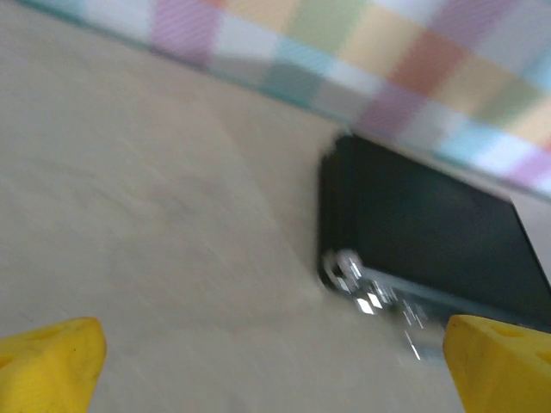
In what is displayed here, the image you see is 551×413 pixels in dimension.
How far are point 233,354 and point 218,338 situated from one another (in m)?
0.019

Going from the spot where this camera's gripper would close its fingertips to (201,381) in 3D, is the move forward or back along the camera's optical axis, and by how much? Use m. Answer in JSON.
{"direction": "forward", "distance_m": 0.170}

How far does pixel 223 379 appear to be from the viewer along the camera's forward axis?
270 millimetres

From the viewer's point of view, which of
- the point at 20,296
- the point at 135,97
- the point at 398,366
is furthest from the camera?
the point at 135,97

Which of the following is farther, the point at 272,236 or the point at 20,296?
the point at 272,236

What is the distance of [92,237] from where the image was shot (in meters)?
0.291

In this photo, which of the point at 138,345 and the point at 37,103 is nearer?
the point at 138,345

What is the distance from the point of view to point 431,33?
1.528 ft

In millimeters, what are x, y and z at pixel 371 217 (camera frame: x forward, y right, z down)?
(352, 105, 10)

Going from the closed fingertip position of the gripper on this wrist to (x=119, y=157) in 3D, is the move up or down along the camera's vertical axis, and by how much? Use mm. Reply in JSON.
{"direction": "up", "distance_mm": 88}

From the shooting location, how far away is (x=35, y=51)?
0.385 metres

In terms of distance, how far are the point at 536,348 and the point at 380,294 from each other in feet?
0.880

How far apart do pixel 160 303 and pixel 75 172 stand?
152 mm

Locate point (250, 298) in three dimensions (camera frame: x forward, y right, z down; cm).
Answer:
(31.9, -1.9, 8.5)

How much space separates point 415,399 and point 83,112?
0.452 meters

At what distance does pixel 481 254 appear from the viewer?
393 millimetres

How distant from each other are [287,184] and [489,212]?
277 millimetres

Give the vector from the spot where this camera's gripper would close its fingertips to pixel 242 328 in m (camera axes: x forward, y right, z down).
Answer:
(0.206, -0.026, 0.072)

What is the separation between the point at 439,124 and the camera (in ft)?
1.925

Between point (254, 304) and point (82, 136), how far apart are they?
0.244 meters

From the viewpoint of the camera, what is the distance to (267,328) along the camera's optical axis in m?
0.308

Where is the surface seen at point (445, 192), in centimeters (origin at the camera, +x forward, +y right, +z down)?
(43.6, 22.7, -2.0)

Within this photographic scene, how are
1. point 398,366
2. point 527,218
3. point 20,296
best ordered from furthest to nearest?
point 527,218, point 398,366, point 20,296

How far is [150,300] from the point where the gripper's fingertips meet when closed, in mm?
218

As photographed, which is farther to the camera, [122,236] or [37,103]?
[37,103]

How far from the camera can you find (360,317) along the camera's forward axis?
1.165 ft

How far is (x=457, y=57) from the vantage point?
1.615 feet
